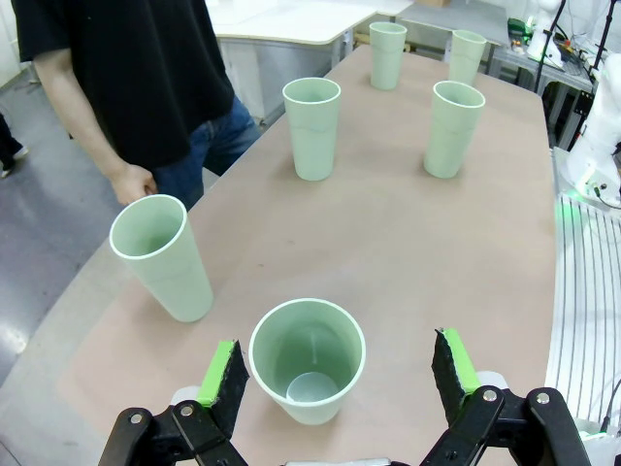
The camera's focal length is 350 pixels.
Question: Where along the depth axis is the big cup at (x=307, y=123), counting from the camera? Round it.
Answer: 50 centimeters

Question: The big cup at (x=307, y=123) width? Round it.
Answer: 7 centimeters

